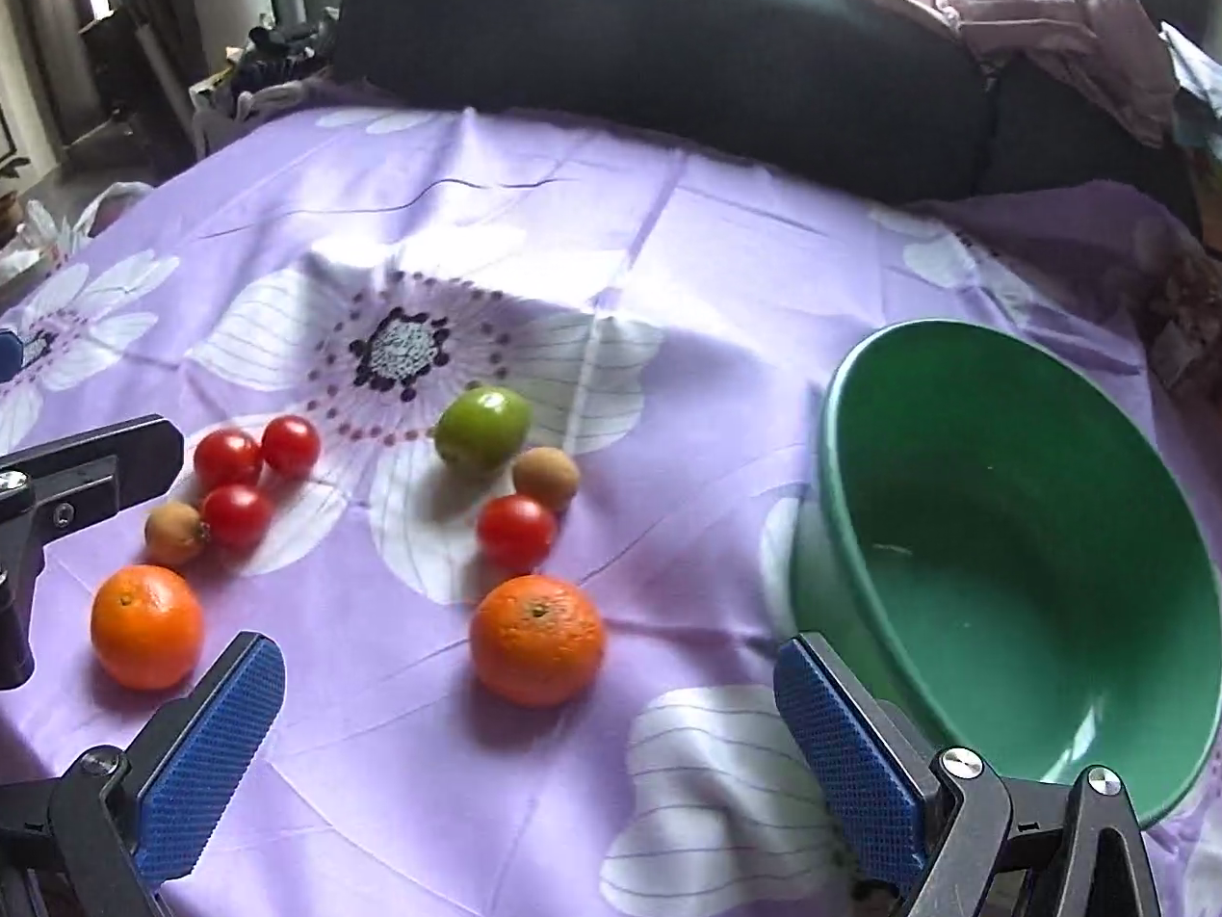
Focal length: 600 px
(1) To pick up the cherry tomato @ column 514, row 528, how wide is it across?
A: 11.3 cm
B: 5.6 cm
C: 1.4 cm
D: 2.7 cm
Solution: D: 2.7 cm
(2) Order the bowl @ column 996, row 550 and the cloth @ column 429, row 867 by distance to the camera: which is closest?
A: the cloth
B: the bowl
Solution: A: the cloth
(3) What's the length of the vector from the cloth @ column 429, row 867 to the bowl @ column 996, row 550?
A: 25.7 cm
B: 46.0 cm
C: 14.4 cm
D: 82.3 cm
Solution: A: 25.7 cm
